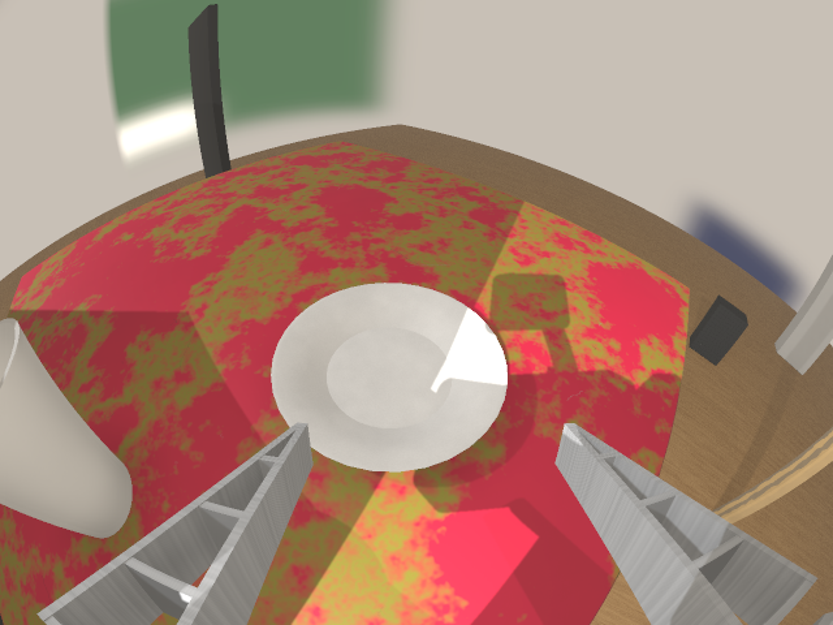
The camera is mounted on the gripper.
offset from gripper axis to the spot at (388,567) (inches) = left: 1, down: 3
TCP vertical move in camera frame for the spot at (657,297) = up
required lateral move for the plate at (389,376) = left
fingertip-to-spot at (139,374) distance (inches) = 9
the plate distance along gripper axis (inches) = 4
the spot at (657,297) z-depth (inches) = 12
